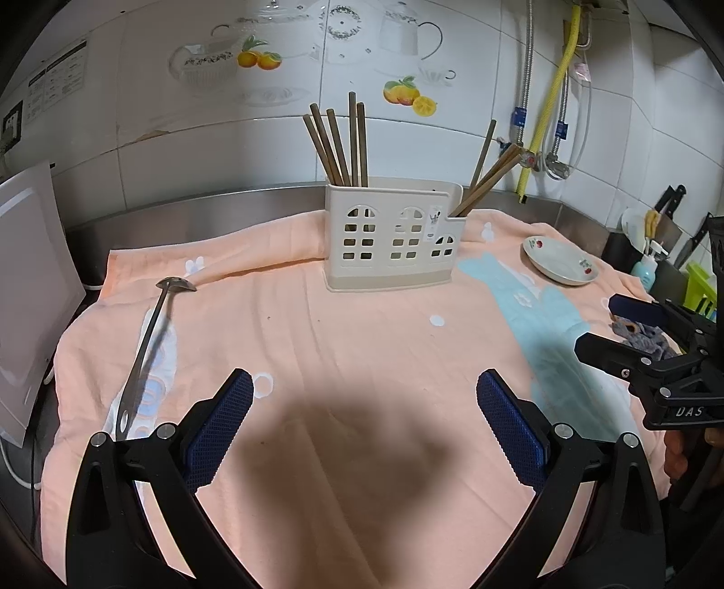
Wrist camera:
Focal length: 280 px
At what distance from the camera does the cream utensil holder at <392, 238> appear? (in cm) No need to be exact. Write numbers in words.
thirty-four centimetres
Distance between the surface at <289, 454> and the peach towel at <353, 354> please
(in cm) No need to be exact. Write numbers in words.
twelve centimetres
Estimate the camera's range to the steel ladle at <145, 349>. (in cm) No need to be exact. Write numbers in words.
twenty-two centimetres
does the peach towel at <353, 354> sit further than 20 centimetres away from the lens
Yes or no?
yes
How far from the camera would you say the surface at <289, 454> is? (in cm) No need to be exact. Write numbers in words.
nineteen centimetres
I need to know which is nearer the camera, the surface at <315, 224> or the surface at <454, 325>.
the surface at <454, 325>
